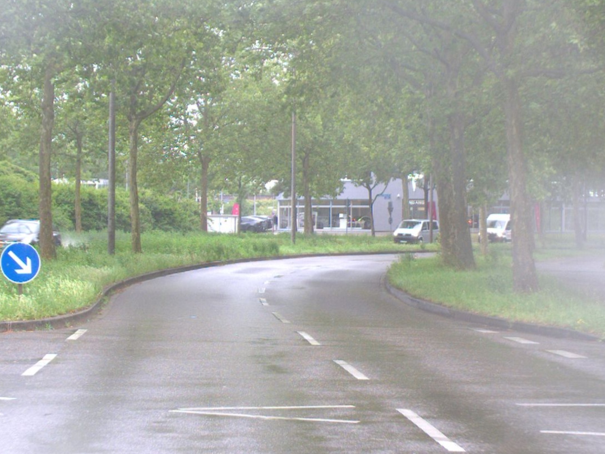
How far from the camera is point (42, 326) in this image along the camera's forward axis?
26.1 metres

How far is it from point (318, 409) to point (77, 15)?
25055 millimetres

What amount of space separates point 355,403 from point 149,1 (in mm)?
26614

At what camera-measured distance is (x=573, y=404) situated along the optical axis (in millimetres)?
16348

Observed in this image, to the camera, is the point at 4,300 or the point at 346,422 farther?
the point at 4,300

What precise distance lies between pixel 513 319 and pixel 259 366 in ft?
39.7

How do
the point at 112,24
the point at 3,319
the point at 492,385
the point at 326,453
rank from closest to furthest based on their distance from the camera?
1. the point at 326,453
2. the point at 492,385
3. the point at 3,319
4. the point at 112,24

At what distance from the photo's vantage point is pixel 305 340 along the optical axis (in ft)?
79.6

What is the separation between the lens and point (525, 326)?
30664 mm

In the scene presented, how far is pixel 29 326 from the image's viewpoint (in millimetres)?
25971

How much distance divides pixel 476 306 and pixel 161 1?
11714mm

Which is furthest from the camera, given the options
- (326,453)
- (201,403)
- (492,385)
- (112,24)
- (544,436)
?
(112,24)

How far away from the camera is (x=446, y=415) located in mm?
15286

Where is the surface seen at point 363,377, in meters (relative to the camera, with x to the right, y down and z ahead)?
(0.60, 1.46, 18.68)

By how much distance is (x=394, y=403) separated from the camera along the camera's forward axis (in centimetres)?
1593

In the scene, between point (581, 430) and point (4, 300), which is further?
point (4, 300)

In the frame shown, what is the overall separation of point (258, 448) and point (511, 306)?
20.0 metres

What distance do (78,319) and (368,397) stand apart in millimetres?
11825

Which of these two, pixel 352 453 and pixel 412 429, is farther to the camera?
pixel 412 429

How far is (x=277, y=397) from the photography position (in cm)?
1659

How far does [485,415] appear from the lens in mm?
15325

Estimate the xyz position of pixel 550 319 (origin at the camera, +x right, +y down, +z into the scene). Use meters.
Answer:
(3.91, 1.44, 30.29)

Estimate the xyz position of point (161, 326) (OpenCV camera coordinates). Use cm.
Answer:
(-205, 144, 2789)
